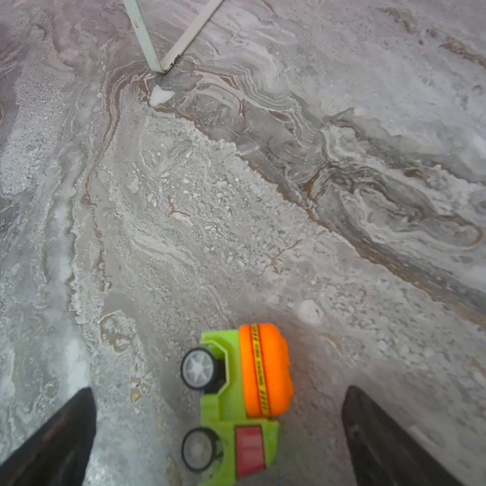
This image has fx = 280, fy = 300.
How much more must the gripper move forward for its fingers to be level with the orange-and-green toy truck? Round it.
About 1 cm.
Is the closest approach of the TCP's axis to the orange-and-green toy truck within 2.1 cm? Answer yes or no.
Yes.
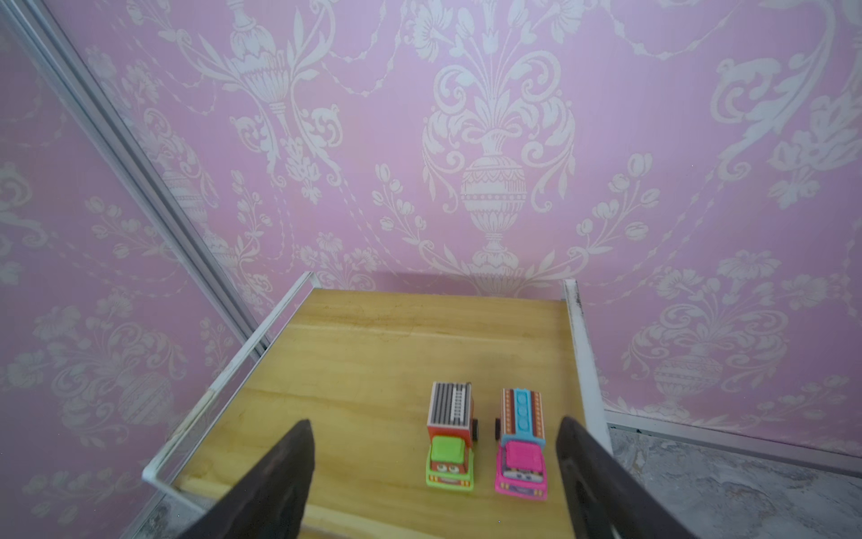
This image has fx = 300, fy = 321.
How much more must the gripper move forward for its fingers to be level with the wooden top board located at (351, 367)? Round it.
About 14 cm.
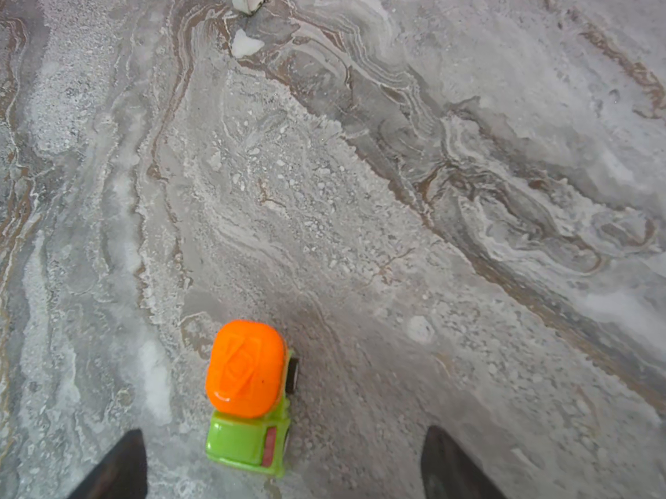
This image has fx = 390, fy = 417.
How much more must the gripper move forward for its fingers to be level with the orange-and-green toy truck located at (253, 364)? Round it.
About 4 cm.
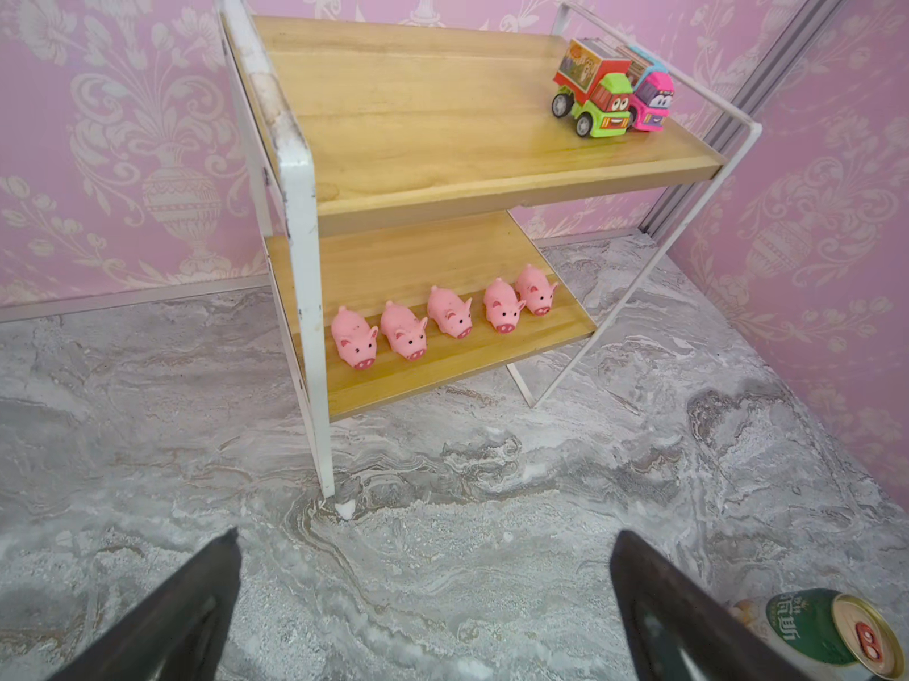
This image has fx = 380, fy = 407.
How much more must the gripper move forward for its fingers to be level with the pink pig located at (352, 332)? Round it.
About 21 cm.
